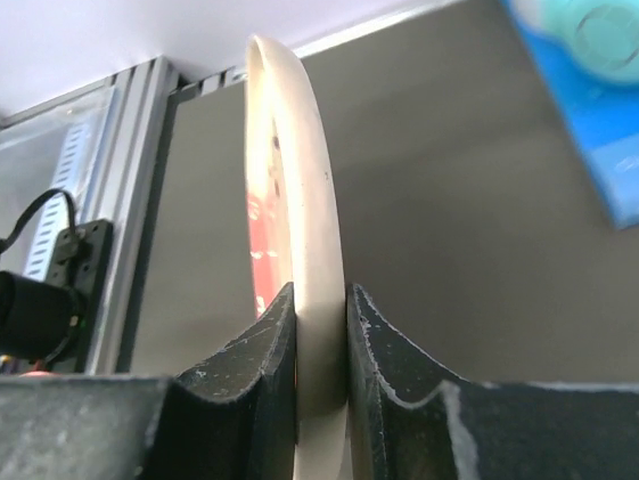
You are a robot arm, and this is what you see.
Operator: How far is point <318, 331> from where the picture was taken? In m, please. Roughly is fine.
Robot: Around 0.12 m.
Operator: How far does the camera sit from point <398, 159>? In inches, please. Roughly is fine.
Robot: The depth is 12 in.
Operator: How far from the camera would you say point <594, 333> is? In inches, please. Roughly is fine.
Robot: 9 in.
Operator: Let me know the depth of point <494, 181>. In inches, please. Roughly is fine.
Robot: Looks like 11 in.
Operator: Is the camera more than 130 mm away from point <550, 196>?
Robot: Yes
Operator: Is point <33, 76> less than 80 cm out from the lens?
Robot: Yes
